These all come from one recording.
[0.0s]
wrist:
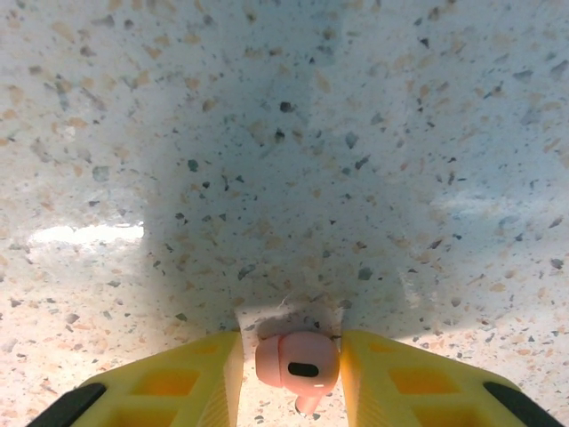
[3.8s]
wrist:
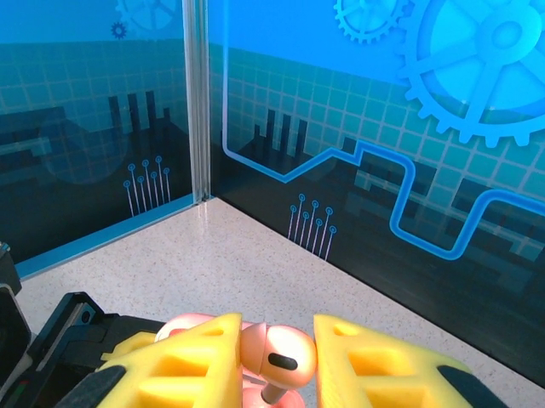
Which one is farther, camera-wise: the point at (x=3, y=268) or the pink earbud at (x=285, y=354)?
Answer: point at (x=3, y=268)
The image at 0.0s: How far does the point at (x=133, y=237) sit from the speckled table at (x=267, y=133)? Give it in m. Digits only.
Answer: 0.036
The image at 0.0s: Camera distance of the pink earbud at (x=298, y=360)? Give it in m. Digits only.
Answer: 0.082
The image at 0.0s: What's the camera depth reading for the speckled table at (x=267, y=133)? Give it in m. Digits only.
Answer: 0.066
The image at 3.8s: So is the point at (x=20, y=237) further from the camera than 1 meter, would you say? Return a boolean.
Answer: False
